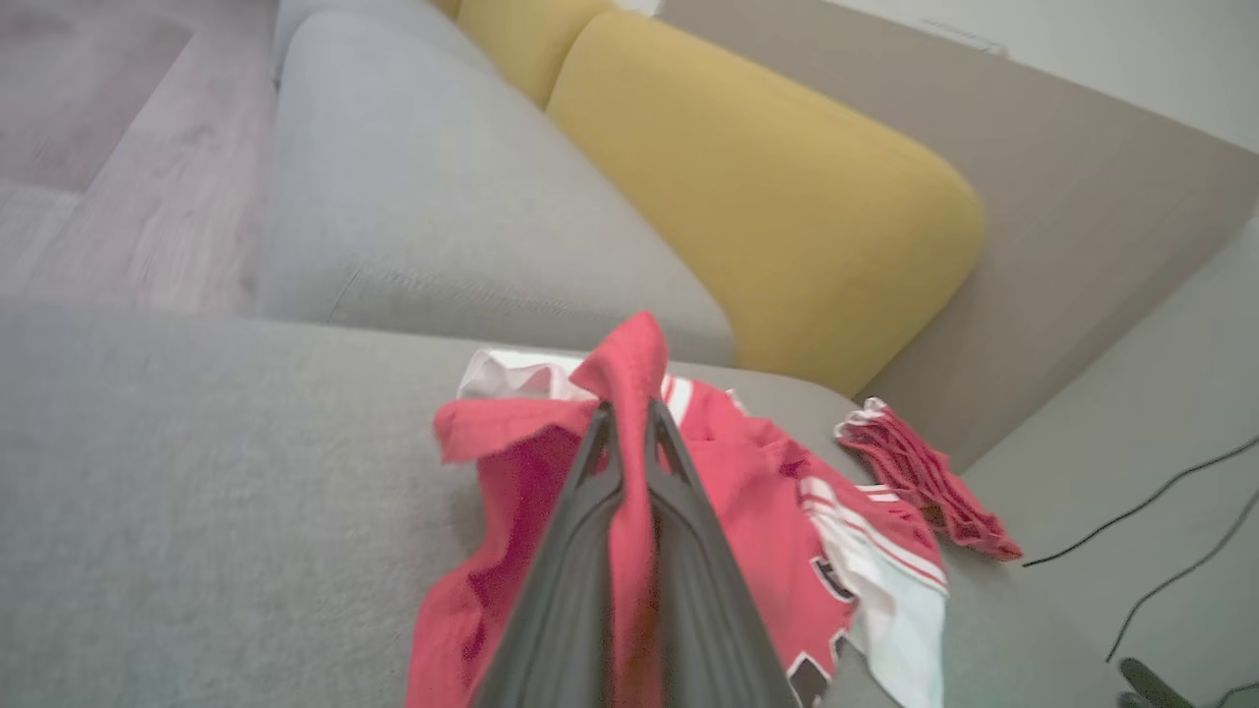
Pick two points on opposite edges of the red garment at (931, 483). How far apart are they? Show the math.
True size ≈ 19.1 cm
Endpoints: (850, 415), (1019, 558)
Size in the image = √((1019 - 850)² + (558 - 415)²) = 221 px
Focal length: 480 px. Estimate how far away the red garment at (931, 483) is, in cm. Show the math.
Distance = focal length · true size / size in the image = 480 · 19.1 / 221 = 41.5 cm
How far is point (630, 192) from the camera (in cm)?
102.8
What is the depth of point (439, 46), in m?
1.200
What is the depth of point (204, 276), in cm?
73.1
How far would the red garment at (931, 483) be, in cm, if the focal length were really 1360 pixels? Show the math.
Distance = focal length · true size / size in the image = 1360 · 19.1 / 221 = 117.5 cm
